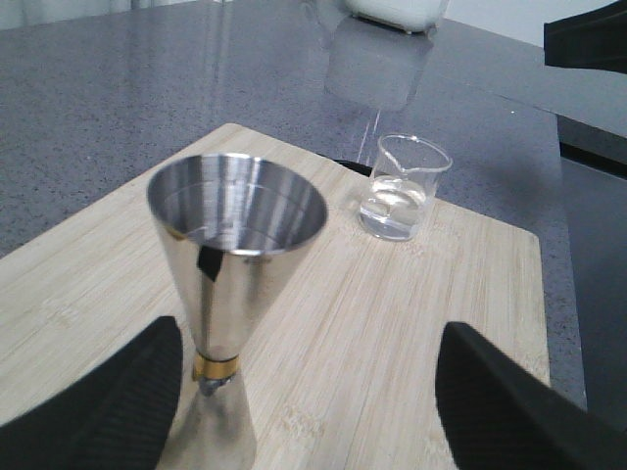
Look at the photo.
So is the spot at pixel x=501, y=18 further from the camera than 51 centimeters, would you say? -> Yes.
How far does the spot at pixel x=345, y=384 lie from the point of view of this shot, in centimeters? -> Depth: 22.7 centimeters.
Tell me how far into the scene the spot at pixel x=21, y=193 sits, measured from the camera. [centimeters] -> About 31.9 centimeters.
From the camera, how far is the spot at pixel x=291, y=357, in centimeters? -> 23.3 centimeters or so.
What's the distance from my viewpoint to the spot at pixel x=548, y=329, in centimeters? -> The spot at pixel x=548, y=329 sits about 32.0 centimeters away.
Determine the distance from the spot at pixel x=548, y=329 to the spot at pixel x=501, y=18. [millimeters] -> About 1102 millimeters.
